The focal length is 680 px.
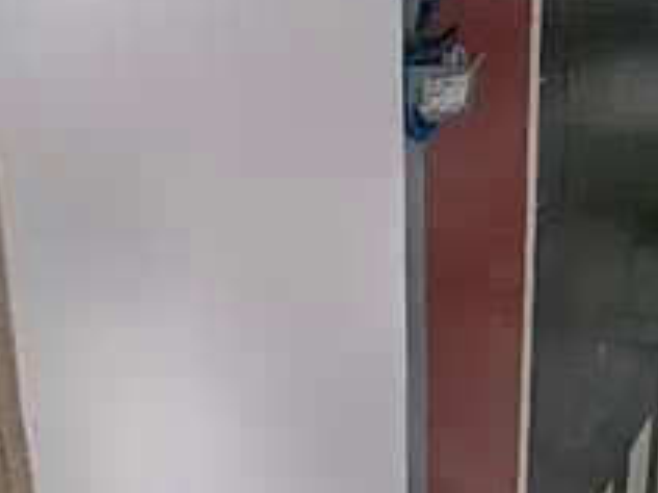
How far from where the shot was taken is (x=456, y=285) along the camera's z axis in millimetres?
2597

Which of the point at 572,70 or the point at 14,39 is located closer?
the point at 14,39

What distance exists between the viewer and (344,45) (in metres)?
0.336

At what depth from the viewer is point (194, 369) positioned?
0.949 feet

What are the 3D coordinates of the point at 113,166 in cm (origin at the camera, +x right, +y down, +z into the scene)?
(-7.9, -2.9, 23.8)

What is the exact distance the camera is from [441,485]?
9.137 feet

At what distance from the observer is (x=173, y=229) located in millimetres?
266

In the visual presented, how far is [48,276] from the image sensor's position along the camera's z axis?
22.4 centimetres

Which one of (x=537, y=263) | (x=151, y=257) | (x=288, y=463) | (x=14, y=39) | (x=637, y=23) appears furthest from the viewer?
(x=637, y=23)

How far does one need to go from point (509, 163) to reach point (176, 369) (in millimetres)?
2658

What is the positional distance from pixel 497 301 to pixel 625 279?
5.799 feet

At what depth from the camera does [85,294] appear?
0.238 metres

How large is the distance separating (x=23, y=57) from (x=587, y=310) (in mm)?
3894

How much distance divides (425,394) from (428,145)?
89.1 centimetres

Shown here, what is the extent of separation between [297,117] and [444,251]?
220.2 cm

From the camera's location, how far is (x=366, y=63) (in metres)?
0.353

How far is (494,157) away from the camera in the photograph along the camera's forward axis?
2.675 m

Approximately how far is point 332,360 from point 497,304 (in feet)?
8.658

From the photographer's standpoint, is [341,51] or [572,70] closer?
[341,51]

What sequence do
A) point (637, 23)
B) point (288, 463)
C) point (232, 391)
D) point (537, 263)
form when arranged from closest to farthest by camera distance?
point (232, 391), point (288, 463), point (537, 263), point (637, 23)

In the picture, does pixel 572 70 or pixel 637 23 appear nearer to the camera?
pixel 572 70

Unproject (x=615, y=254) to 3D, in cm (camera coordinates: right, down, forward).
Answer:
(156.6, 3.3, 411.6)

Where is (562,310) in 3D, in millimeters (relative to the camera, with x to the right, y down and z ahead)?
(1089, 297, 3499)
